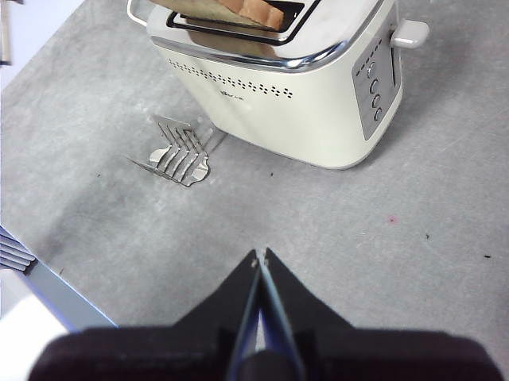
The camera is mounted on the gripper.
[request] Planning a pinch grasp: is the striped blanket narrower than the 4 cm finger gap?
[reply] There isn't a striped blanket in this view.
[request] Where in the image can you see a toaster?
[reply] (318, 94)
